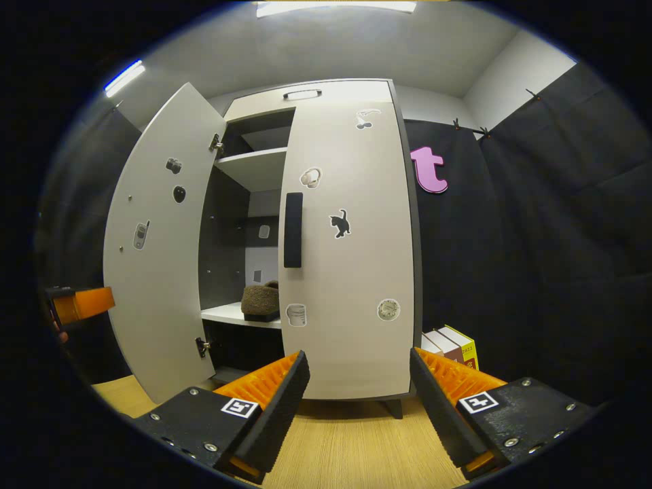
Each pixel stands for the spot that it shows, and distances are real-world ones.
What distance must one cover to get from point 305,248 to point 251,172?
40.5 centimetres

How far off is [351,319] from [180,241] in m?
0.432

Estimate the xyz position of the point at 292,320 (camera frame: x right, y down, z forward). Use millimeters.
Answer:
(-70, 170, 403)

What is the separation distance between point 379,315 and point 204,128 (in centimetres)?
67.6

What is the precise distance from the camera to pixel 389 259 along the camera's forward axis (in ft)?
1.290

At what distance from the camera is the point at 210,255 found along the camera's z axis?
22.34 inches

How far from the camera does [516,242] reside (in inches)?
26.34

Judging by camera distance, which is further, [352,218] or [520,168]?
[520,168]

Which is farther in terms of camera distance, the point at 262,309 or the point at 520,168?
the point at 520,168

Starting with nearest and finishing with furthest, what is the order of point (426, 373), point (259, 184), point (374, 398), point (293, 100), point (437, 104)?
point (426, 373), point (374, 398), point (293, 100), point (259, 184), point (437, 104)

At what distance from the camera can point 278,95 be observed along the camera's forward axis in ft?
1.734

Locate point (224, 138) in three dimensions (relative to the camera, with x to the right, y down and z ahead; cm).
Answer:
(-32.6, -36.7, 54.7)

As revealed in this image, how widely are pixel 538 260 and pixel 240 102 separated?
1.288m

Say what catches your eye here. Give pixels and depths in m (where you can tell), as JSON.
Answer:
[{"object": "black handle", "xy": [293, 229], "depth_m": 0.385}, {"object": "white shoe cabinet", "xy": [319, 92], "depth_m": 0.500}, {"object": "wooden tabletop", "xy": [353, 448]}]

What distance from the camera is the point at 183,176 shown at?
41.4cm

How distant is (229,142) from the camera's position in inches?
22.67

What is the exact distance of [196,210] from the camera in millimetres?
488

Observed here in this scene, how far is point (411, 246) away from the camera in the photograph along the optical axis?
1.283 ft
